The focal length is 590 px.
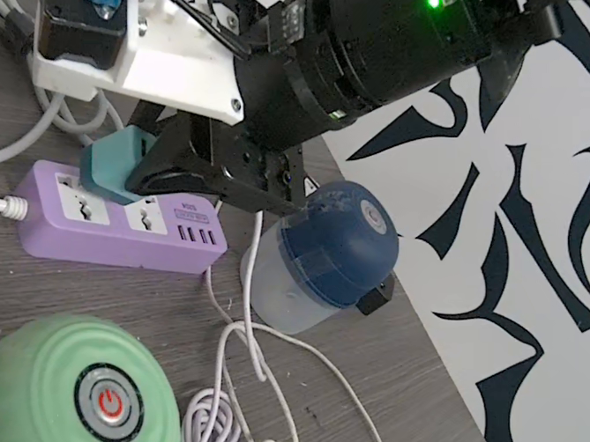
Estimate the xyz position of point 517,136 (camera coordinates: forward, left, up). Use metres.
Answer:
(0.760, -0.251, 0.087)

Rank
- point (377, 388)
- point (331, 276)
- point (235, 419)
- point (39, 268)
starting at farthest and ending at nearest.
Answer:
point (377, 388), point (331, 276), point (235, 419), point (39, 268)

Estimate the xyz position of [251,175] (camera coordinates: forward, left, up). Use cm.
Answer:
(28.9, 2.3, 1.9)

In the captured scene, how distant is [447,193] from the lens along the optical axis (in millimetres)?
799

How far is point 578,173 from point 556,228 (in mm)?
60

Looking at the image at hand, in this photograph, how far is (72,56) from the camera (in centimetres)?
22.9

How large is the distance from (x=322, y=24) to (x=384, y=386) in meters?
0.417

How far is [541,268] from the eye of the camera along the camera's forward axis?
2.418ft

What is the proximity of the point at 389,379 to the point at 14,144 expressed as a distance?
1.363 feet

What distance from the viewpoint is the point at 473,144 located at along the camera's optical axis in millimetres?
786

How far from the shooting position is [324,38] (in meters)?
0.251

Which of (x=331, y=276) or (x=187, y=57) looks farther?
(x=331, y=276)

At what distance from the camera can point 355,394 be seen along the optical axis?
1.798ft

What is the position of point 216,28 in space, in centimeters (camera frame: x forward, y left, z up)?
(26.5, 3.6, 7.7)

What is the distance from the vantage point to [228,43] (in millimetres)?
269

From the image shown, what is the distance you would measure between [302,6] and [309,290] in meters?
0.244

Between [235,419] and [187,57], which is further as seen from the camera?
[235,419]

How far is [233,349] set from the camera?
1.472ft

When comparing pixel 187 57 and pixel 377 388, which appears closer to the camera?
pixel 187 57

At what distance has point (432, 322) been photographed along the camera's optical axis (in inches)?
31.52

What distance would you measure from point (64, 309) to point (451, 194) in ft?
1.860

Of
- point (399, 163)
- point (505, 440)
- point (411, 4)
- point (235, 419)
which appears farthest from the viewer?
point (399, 163)

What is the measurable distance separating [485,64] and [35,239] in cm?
25.2
